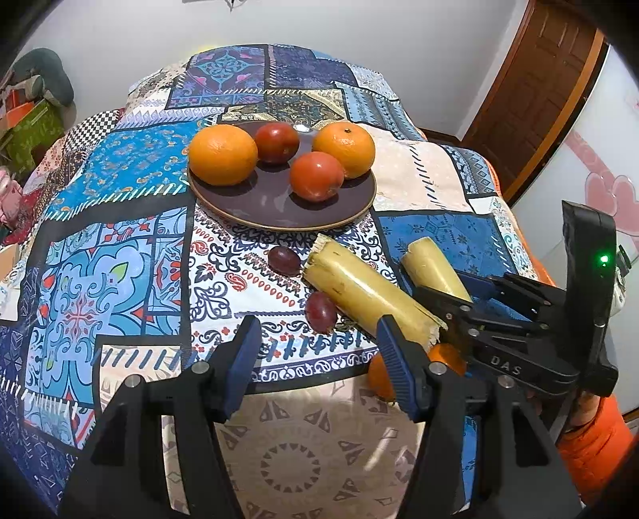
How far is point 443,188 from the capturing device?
0.952ft

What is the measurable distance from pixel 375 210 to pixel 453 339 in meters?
0.143

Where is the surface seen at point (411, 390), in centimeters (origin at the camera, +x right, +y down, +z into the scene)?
(3.0, 4.3, 6.8)

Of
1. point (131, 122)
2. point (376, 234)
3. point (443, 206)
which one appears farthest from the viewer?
point (131, 122)

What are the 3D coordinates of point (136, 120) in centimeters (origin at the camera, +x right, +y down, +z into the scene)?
(-34.3, -25.7, 30.8)

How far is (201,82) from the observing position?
1.225 ft

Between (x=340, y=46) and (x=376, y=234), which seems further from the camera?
(x=340, y=46)

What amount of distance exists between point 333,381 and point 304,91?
52.2cm

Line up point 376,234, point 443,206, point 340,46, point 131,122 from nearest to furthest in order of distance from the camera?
point 376,234 < point 443,206 < point 131,122 < point 340,46

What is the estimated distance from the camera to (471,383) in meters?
0.065

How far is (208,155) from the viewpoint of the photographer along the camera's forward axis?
0.174m

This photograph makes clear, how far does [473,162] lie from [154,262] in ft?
1.417

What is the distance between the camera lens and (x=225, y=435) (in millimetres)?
96

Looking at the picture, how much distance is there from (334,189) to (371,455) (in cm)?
20.6

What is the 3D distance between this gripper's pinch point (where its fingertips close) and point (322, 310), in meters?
0.023

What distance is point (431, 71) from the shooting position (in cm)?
127.3

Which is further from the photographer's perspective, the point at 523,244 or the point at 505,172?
the point at 505,172

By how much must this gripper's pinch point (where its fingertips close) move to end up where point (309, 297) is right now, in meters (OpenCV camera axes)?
(-0.007, -0.009, 0.030)

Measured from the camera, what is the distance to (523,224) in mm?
989

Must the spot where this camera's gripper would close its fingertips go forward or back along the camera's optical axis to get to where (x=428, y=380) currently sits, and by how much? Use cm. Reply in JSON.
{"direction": "back", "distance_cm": 6.1}

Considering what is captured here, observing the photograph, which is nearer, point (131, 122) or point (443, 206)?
point (443, 206)

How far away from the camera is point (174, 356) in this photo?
0.120m

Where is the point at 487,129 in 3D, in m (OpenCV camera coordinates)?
(1.449, -1.113, 1.551)

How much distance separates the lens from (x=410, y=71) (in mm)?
1266

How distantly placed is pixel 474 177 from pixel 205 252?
14.61 inches

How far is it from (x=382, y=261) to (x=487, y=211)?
22.3cm

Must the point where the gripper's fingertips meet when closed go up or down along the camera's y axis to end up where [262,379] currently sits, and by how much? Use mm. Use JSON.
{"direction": "down", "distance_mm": 35}
